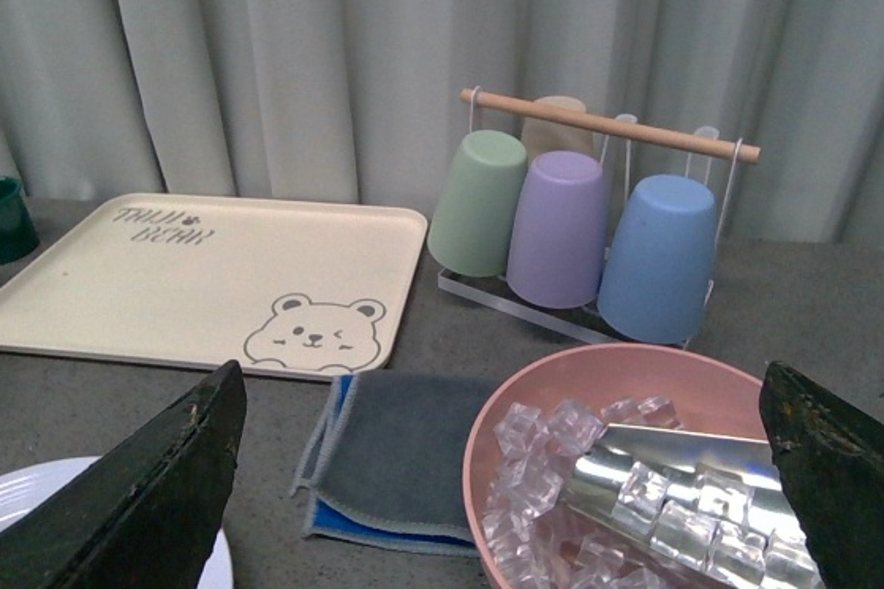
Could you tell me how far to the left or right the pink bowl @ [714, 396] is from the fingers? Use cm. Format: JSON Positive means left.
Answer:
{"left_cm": -15.5}
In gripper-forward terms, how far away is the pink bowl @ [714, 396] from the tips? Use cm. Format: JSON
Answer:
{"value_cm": 20.0}
